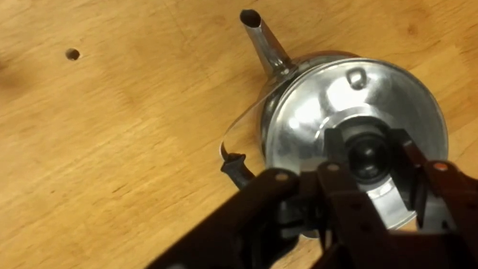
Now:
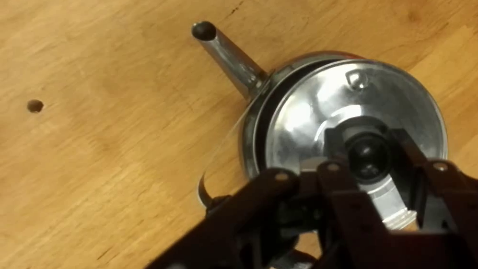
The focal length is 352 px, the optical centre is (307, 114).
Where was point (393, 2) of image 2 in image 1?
[398, 14]
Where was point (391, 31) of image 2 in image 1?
[391, 40]
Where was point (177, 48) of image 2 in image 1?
[204, 23]
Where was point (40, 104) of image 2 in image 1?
[76, 53]
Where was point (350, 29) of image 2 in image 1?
[357, 32]
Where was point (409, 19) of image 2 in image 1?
[408, 31]
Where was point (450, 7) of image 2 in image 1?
[445, 27]
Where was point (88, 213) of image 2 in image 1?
[109, 153]
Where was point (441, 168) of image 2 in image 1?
on the gripper
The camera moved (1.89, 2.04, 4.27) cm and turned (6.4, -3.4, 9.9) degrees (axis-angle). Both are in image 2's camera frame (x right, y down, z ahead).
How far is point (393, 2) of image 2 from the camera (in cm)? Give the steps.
In image 1: (398, 14)
Lens distortion: small
Corrected for the turn = (398, 14) rotated by (-6.4, 3.4, -9.9) degrees = (403, 38)
Disparity in y = 38 - 2 = 36 px
Pixels from centre = 38 - 114 = -76 px
Depth = (focal length × move down - pixels from centre × move ahead) / disparity = (352 × 2.04 - (-76) × 4.27) / 36 = (718.08 - (-324.52)) / 36 = 1042.6 / 36 = 29.0 cm
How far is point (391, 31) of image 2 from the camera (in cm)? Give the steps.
In image 1: (391, 40)
Lens distortion: small
Corrected for the turn = (391, 40) rotated by (-6.4, 3.4, -9.9) degrees = (401, 64)
Disparity in y = 64 - 31 = 33 px
Pixels from centre = 64 - 114 = -50 px
Depth = (focal length × move down - pixels from centre × move ahead) / disparity = (352 × 2.04 - (-50) × 4.27) / 33 = (718.08 - (-213.5)) / 33 = 931.58 / 33 = 28.2 cm
